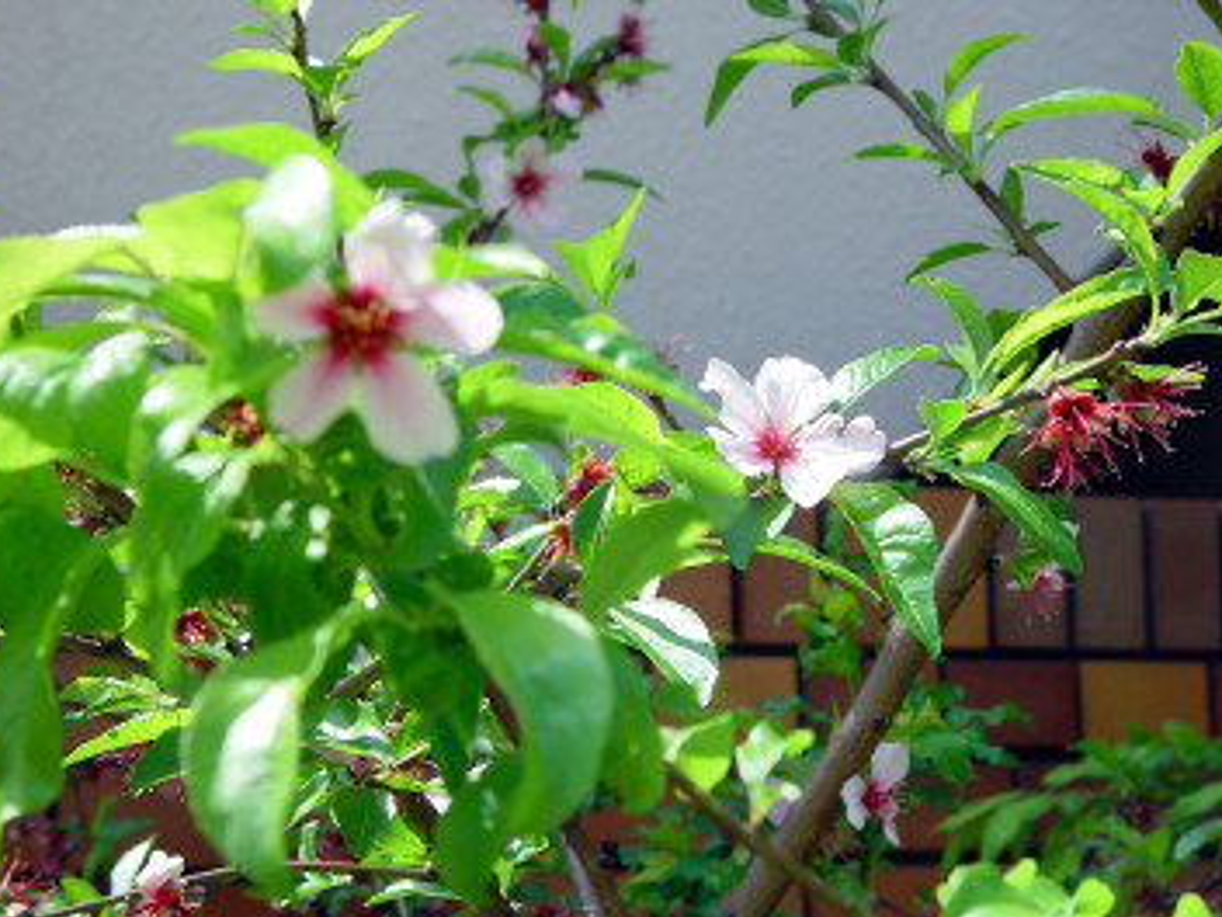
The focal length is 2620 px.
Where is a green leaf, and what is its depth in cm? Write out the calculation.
Pixel: (255, 748)
Edges: (230, 863), (275, 644)
Size in the image = √((275 - 230)² + (863 - 644)²) = 224 px
Physical size ≈ 3.6 cm
Distance = focal length · physical size / size in the image = 2620 · 3.6 / 224 = 42.1 cm
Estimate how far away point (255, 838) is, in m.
0.413
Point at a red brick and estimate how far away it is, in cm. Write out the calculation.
Pixel: (1185, 574)
Edges: (1182, 501), (1189, 647)
Size in the image = √((1189 - 1182)² + (647 - 501)²) = 146 px
Physical size ≈ 8.9 cm
Distance = focal length · physical size / size in the image = 2620 · 8.9 / 146 = 159.7 cm
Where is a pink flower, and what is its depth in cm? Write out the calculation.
Pixel: (376, 338)
Edges: (314, 439), (421, 217)
Size in the image = √((421 - 314)² + (439 - 217)²) = 246 px
Physical size ≈ 4.2 cm
Distance = focal length · physical size / size in the image = 2620 · 4.2 / 246 = 44.7 cm
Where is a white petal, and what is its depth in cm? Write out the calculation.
Pixel: (407, 408)
Edges: (380, 359), (432, 456)
Size in the image = √((432 - 380)² + (456 - 359)²) = 110 px
Physical size ≈ 1.9 cm
Distance = focal length · physical size / size in the image = 2620 · 1.9 / 110 = 45.3 cm
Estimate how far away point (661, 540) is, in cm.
51.7
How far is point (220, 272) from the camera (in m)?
0.453
